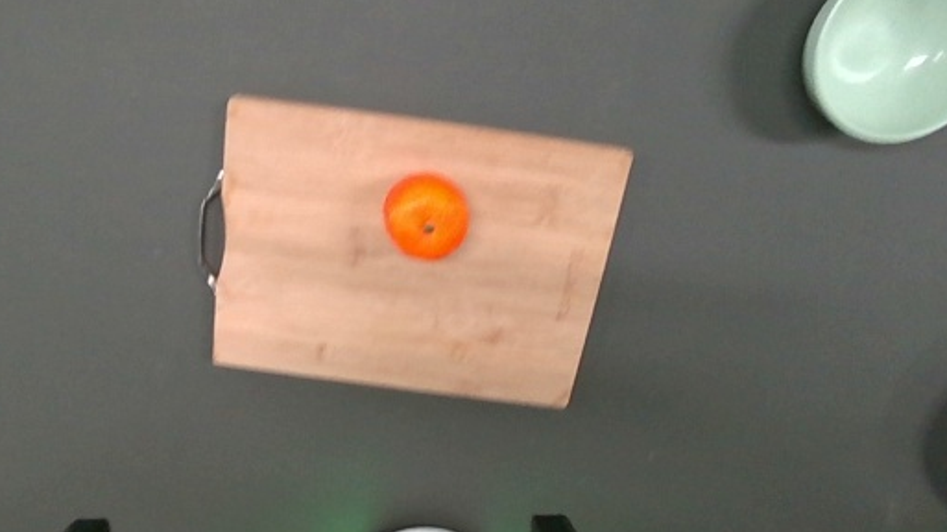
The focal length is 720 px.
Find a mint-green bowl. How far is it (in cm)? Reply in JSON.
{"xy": [877, 54], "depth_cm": 55.1}
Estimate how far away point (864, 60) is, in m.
0.553
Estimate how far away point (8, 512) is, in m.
0.734
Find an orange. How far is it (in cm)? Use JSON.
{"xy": [427, 215], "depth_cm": 54.2}
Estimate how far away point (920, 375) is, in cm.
65.6
